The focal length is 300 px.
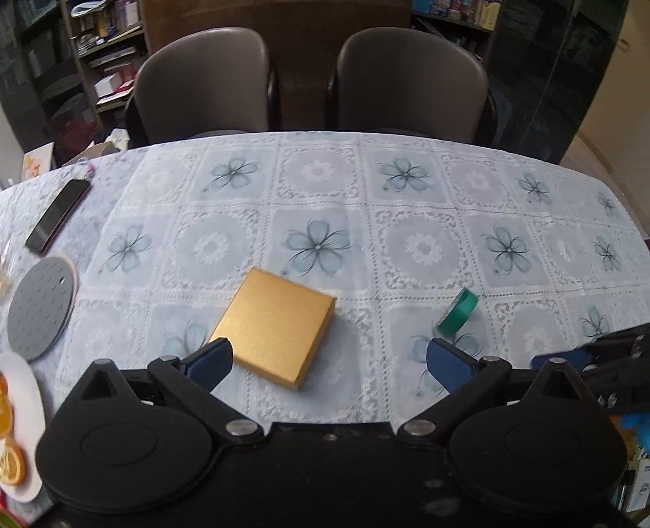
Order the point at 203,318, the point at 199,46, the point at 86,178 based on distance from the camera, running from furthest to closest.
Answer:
the point at 199,46 → the point at 86,178 → the point at 203,318

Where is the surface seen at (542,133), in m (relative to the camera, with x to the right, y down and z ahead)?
(1.411, -0.904, 1.527)

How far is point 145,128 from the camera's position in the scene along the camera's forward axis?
0.83 m

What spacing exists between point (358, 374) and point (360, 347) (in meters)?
0.03

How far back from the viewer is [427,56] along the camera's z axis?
0.78m

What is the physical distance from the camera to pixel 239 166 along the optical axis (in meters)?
0.42

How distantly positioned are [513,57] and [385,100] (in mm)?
1022

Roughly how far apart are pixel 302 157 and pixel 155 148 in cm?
27.7

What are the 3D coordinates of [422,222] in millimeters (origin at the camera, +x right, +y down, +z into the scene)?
(115, -57, 371)

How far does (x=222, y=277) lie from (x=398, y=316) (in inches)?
7.50

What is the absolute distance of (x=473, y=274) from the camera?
332 millimetres

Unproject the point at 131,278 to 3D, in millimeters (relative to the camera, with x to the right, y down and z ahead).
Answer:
(-242, 12, 307)

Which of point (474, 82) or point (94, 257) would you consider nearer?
point (94, 257)

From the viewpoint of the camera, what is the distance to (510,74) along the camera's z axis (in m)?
1.22

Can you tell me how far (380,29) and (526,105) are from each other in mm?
1228

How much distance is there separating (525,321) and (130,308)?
455mm

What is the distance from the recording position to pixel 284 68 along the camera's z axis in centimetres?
116.5

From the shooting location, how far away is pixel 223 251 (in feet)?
1.09

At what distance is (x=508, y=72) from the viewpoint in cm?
121.8

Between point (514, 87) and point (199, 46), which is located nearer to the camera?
point (199, 46)

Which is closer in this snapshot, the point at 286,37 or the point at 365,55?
the point at 365,55

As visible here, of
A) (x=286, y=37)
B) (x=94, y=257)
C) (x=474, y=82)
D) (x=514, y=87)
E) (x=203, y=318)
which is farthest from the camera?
(x=514, y=87)

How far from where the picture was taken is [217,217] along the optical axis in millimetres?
361
